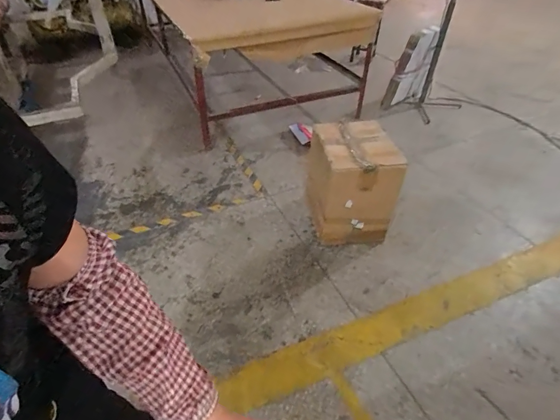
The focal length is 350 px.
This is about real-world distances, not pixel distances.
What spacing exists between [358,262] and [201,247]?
30.42 inches

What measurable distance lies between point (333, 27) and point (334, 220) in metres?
1.388

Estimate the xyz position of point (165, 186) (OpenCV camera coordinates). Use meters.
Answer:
(-0.721, -0.148, 2.133)

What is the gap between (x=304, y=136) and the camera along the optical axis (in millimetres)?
2544

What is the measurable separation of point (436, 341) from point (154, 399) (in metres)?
1.281

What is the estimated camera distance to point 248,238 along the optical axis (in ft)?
5.927

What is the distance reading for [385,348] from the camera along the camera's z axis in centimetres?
135.5

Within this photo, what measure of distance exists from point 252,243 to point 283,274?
0.858ft

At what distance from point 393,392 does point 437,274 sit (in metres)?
0.607

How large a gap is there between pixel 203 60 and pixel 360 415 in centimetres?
192.9

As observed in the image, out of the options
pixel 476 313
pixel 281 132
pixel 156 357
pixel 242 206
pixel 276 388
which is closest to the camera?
pixel 156 357

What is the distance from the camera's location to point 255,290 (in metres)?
1.565

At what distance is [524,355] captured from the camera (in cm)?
137.9

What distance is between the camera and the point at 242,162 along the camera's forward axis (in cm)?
236.5

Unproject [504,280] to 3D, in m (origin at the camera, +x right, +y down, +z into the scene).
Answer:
(0.991, 0.315, 1.666)

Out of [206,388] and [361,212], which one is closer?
[206,388]

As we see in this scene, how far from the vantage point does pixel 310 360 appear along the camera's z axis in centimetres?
131.7

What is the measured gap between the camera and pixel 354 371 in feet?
4.246

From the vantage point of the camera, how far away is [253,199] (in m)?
2.049

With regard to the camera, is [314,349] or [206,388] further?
[314,349]

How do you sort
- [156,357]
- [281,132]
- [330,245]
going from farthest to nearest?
[281,132] > [330,245] > [156,357]

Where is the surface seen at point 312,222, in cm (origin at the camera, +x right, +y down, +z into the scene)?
(16.1, 6.6, 181.5)

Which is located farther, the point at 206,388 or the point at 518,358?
the point at 518,358
